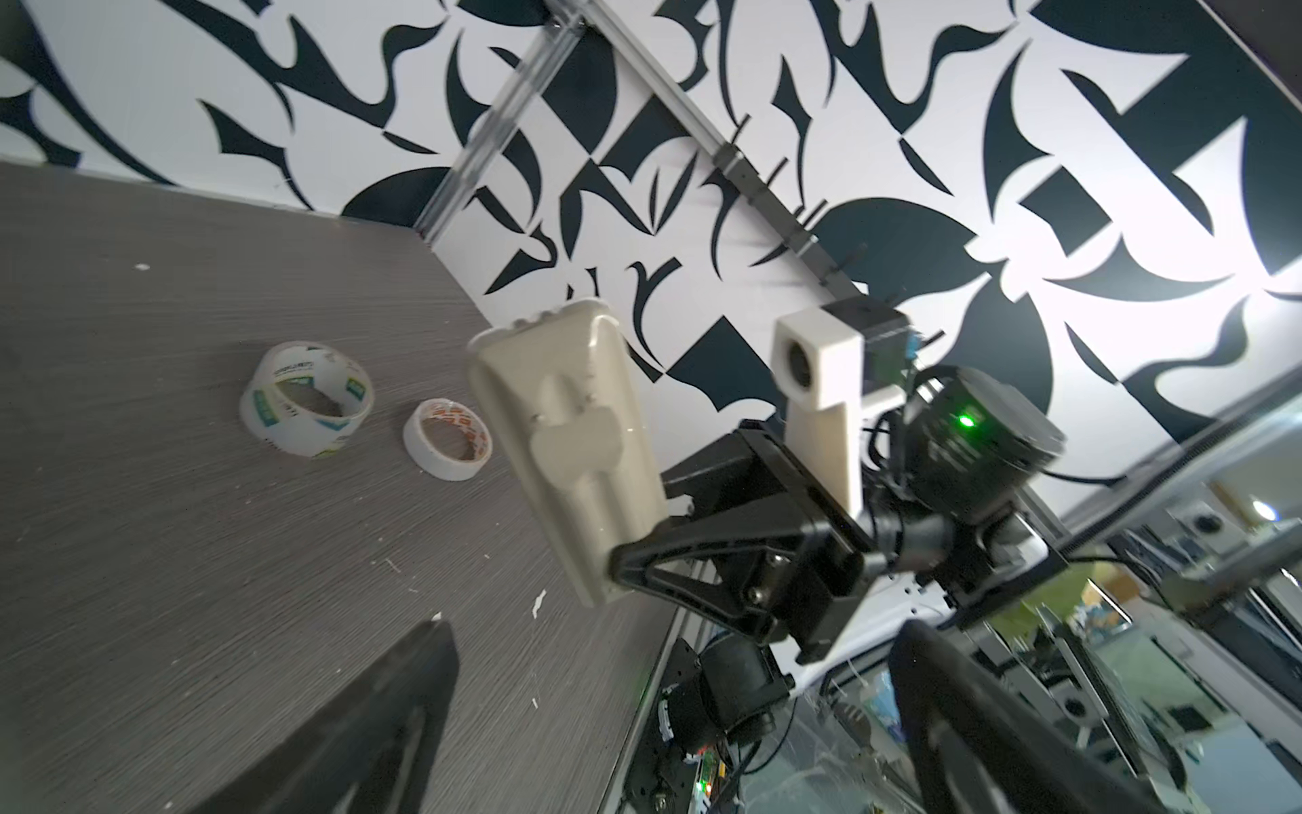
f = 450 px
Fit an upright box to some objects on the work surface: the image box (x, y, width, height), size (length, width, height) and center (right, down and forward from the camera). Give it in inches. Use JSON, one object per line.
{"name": "white masking tape roll", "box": [239, 342, 135, 115], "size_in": [3.4, 3.4, 1.9], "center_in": [-12.1, -0.3, 16.4]}

